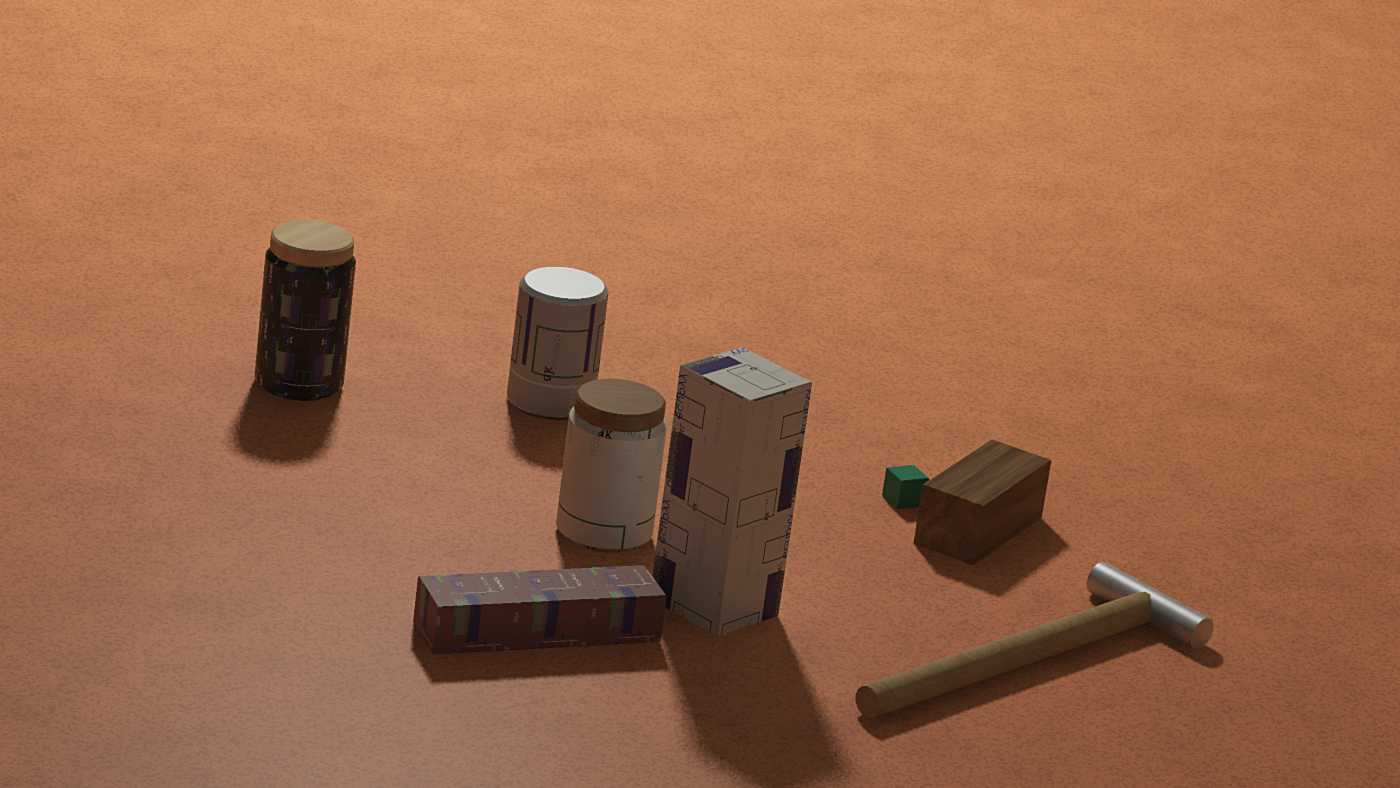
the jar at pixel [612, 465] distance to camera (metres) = 3.5
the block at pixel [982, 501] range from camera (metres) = 3.6
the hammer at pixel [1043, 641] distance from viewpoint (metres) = 3.4
